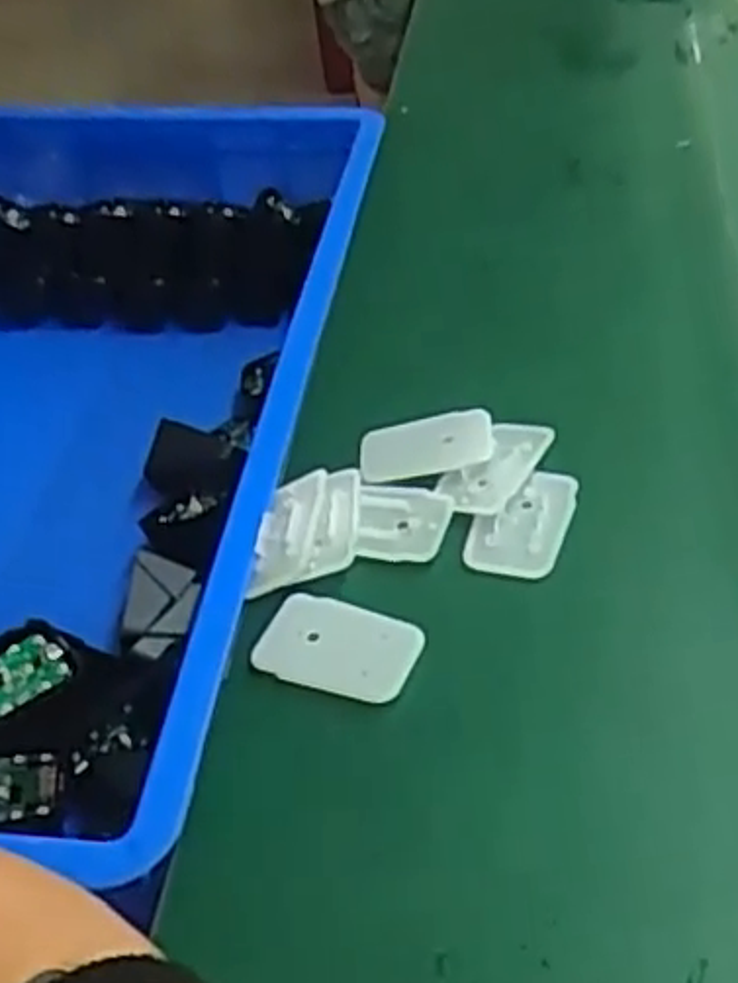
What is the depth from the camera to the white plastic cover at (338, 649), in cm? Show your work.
Edge pixels: (266, 627), (410, 674)
Actual span across the line of sight ≈ 6.7 cm
Span in pixels = √((410 − 266)² + (674 − 627)²) = 151 px
Focal length ≈ 1140 px
Depth = focal length × actual span / span in pixels = 1140 × 6.7 / 151 = 50.6 cm
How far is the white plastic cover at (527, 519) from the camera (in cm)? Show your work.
Edge pixels: (540, 471), (502, 576)
Actual span across the line of sight ≈ 5.4 cm
Span in pixels = √((540 − 502)² + (576 − 471)²) = 112 px
Depth = focal length × actual span / span in pixels = 1140 × 5.4 / 112 = 55.0 cm
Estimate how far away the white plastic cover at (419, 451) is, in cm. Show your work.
Edge pixels: (359, 462), (492, 433)
Actual span across the line of sight ≈ 7.0 cm
Span in pixels = √((492 − 359)² + (462 − 433)²) = 136 px
Depth = focal length × actual span / span in pixels = 1140 × 7.0 / 136 = 58.7 cm
